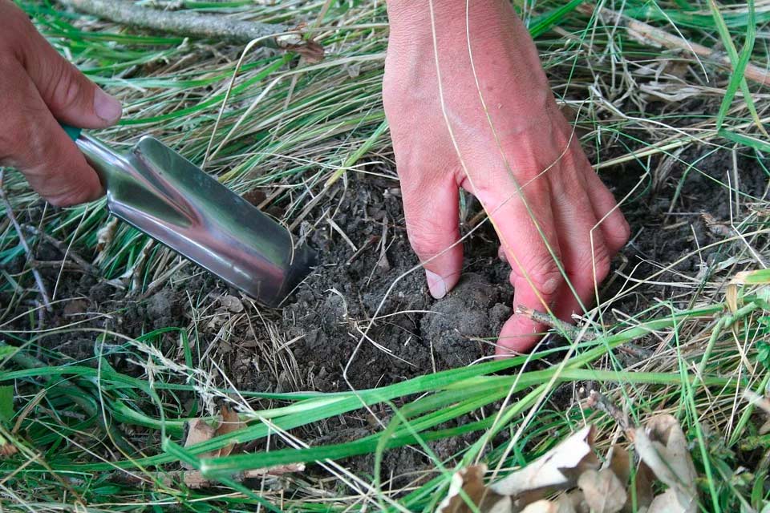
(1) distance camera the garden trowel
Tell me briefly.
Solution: 53.2 centimeters, roughly.
